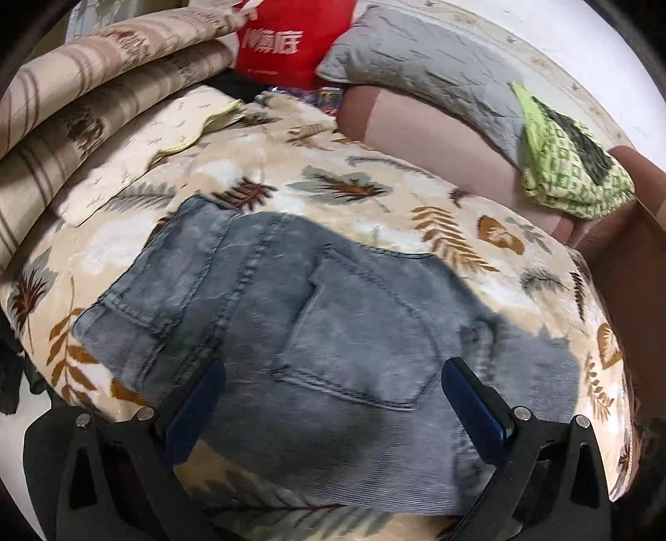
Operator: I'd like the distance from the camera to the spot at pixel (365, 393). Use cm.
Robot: I'd estimate 16.7 cm.
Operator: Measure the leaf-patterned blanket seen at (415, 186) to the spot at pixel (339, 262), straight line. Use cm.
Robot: I get 33.1 cm.
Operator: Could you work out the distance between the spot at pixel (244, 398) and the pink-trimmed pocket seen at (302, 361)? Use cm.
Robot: No pink-trimmed pocket in view, so I can't say.
